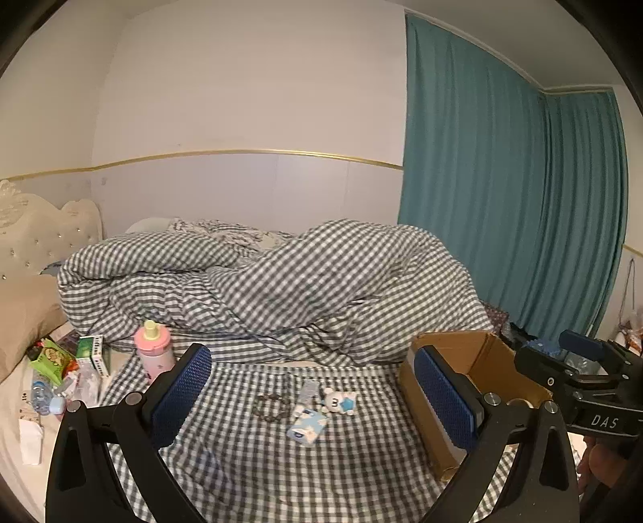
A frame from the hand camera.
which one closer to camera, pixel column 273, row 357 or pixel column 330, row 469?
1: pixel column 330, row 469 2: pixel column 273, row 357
1

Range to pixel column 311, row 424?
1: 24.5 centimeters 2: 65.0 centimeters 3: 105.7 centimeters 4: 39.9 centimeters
4

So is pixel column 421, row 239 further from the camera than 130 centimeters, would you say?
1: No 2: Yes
1

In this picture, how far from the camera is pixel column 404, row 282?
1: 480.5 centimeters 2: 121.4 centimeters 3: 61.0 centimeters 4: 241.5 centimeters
3

